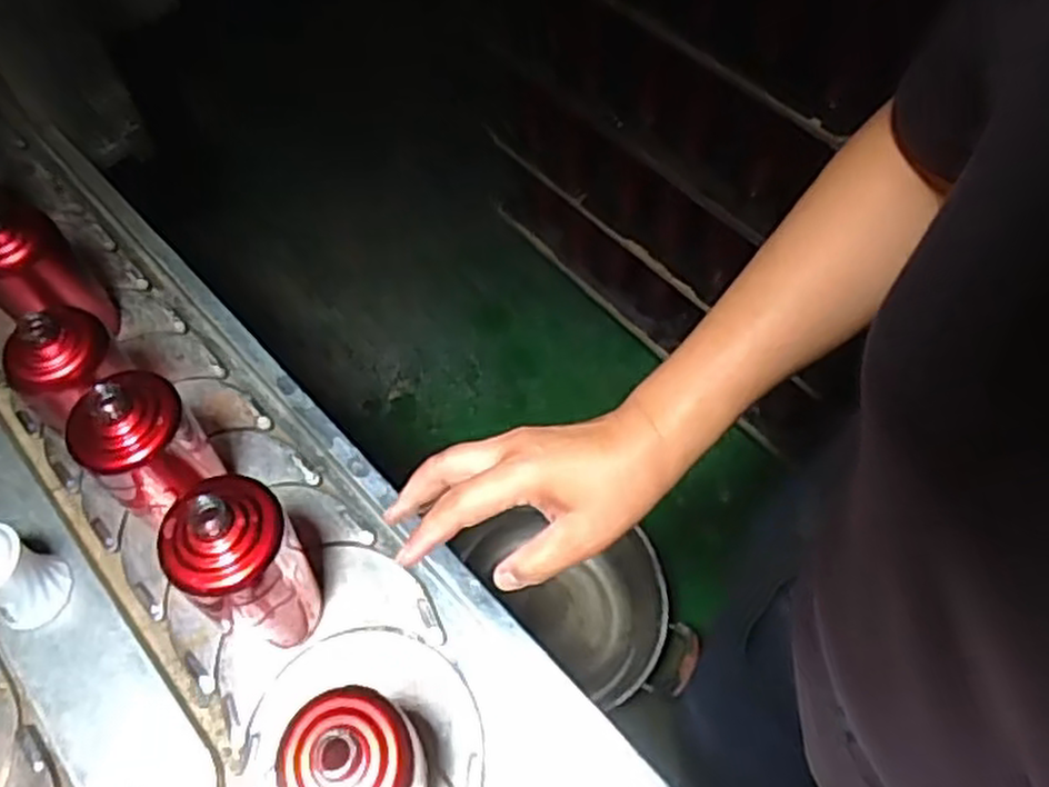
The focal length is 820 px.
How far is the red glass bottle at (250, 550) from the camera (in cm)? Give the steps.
Edge pixels: (172, 504), (317, 626)
Real size ~ 13.9 cm
Size in the image = sqrt((317 - 172)**2 + (626 - 504)**2) = 189 px
Distance from the camera = focal length * real size / size in the image = 820 * 13.9 / 189 = 60.3 cm
